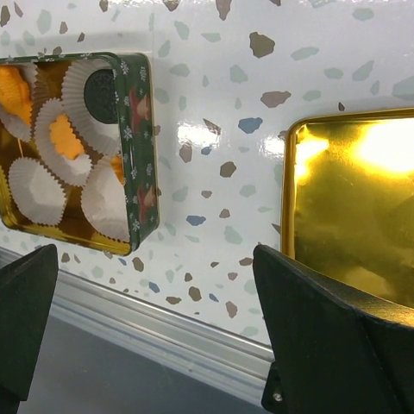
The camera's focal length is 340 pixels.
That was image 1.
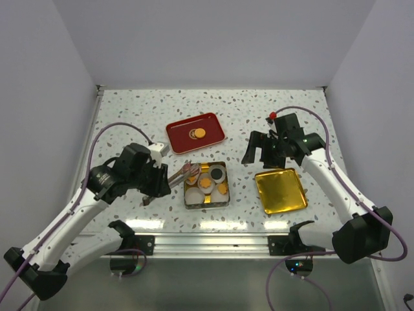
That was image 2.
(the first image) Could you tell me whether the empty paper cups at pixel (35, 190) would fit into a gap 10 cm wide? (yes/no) Yes
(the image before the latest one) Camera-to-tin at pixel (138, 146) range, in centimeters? 28.1 cm from the camera.
